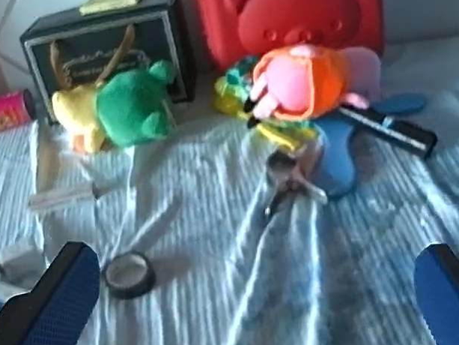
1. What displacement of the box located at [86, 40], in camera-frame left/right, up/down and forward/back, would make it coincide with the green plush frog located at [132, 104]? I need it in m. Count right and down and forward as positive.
[+0.099, +0.107, -0.065]
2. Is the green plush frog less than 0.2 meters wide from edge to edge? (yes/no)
Yes.
